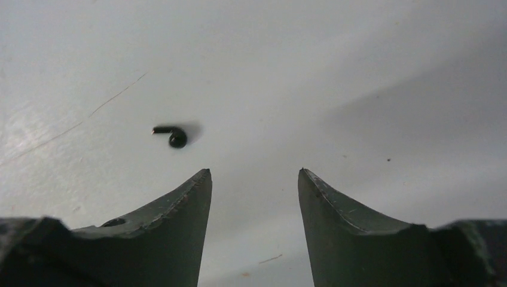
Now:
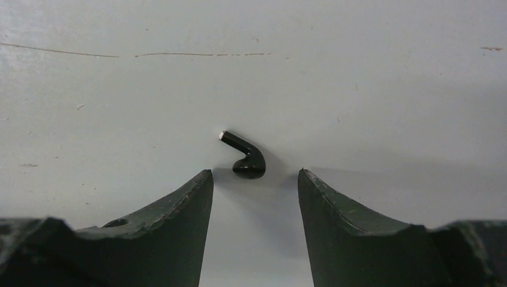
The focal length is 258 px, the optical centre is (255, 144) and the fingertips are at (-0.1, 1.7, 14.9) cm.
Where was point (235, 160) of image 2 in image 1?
[167, 140]
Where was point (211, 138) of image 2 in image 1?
[148, 137]
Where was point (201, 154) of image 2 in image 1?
[147, 151]
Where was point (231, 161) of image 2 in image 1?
[167, 143]
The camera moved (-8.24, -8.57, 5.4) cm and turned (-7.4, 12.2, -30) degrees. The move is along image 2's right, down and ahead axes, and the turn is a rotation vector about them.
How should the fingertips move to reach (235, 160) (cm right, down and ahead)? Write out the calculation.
Match in image 1: (167, 140)
Lens distortion: small
With the camera's turn undone = (167, 140) rotated by (7.4, -12.2, 30) degrees = (125, 41)
Parallax in y = 41 - 160 = -119 px
Pixels from centre = 41 - 144 = -103 px
Depth = (focal length * move down - pixels from centre * move ahead) / parallax = (258 * (-8.57) - (-103) * 5.4) / (-119) = (-2211.06 - (-556.2)) / (-119) = -1654.86 / (-119) = 13.9 cm
Right of the camera = (x - centre x) * depth / focal length = (235 - 255) * 13.9 / 258 = -1.1 cm
Down from the camera = (y - centre y) * depth / focal length = (160 - 144) * 13.9 / 258 = 0.9 cm
From the fingertips = (right, down, depth) - fingertips = (-1.1, 0.9, 13.9) - (-0.1, 1.7, 14.9) = (-1.0, -0.8, -1.0) cm
If I closed now, would that point be between the fingertips? maybe
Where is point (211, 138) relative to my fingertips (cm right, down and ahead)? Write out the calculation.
Match in image 1: (148, 137)
Lens distortion: small
With the camera's turn undone = (148, 137) rotated by (7.4, -12.2, 30) degrees = (105, 26)
Parallax in y = 26 - 138 = -112 px
Pixels from centre = 26 - 144 = -118 px
Depth = (focal length * move down - pixels from centre * move ahead) / parallax = (258 * (-8.57) - (-118) * 5.4) / (-112) = (-2211.06 - (-637.2)) / (-112) = -1573.86 / (-112) = 14.1 cm
Right of the camera = (x - centre x) * depth / focal length = (211 - 255) * 14.1 / 258 = -2.4 cm
Down from the camera = (y - centre y) * depth / focal length = (138 - 144) * 14.1 / 258 = -0.3 cm
From the fingertips = (right, down, depth) - fingertips = (-2.4, -0.3, 14.1) - (-0.1, 1.7, 14.9) = (-2.3, -2.0, -0.8) cm
If I closed now, would that point be between the fingertips? no
